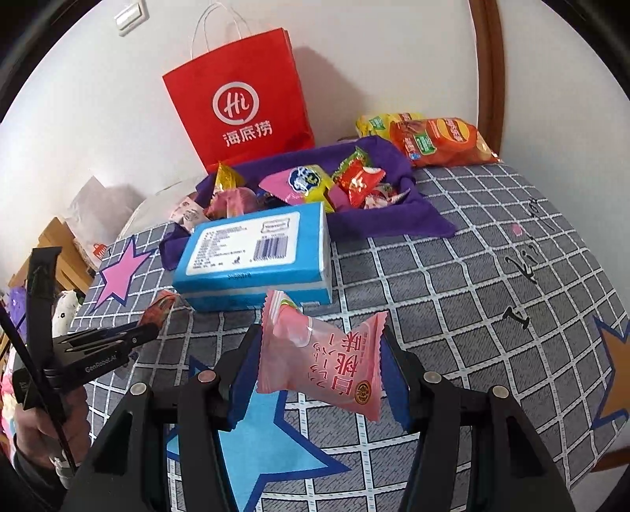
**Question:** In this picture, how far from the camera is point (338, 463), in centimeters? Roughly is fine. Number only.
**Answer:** 13

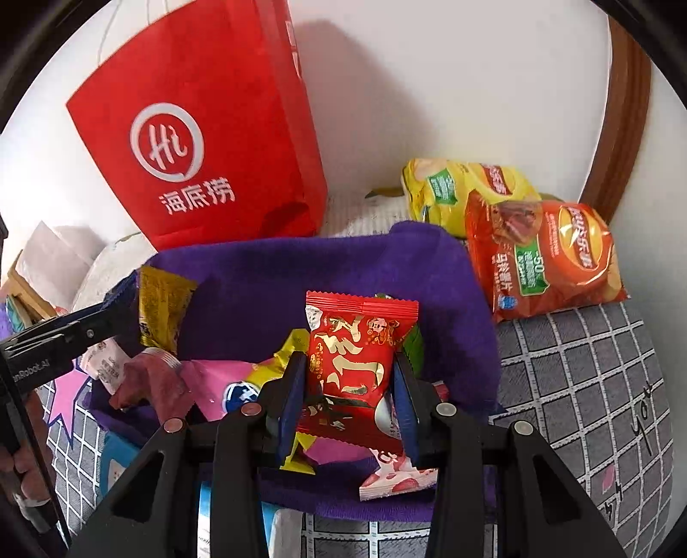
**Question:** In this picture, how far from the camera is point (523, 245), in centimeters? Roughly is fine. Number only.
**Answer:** 18

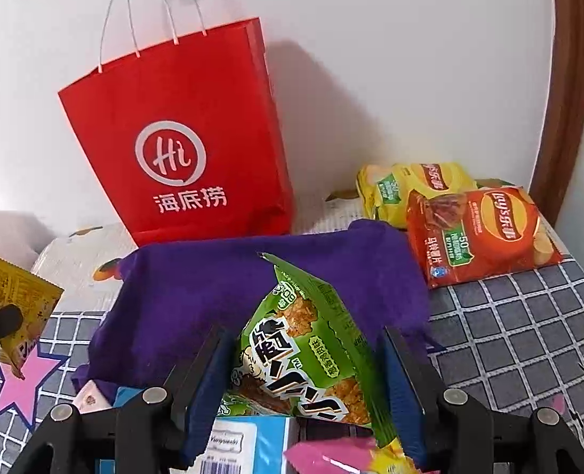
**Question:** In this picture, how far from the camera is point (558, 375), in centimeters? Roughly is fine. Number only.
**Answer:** 22

